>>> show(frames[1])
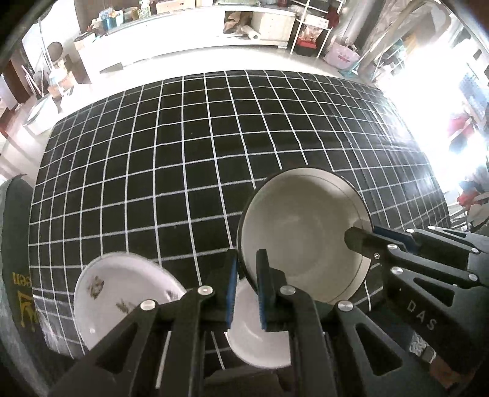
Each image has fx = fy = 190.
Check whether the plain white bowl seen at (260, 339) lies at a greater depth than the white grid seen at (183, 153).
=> no
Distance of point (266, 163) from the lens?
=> 12.8 in
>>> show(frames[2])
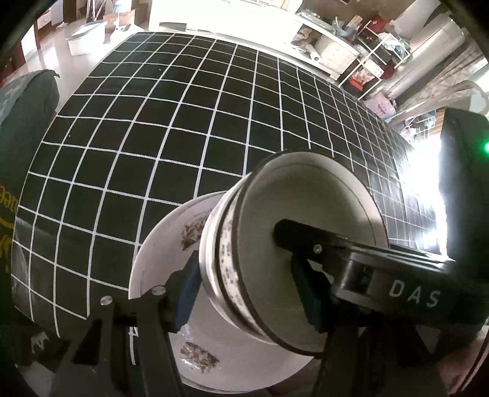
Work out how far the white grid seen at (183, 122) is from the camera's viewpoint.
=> 7.0 in
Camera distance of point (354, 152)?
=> 11.0 in
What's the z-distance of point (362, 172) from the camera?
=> 10.7 in
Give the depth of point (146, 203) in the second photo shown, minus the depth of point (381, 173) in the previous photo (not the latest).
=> -9.1 in
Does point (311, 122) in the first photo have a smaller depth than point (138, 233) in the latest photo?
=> no
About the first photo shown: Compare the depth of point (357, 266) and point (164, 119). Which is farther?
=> point (164, 119)
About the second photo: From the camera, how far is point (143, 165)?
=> 5.9 in
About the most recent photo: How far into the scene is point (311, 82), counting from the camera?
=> 12.1 in
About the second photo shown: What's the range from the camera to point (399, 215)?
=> 11.5 in
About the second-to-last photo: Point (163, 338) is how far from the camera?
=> 2.3 in
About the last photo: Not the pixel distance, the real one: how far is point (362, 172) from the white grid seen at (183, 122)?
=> 11.1 in
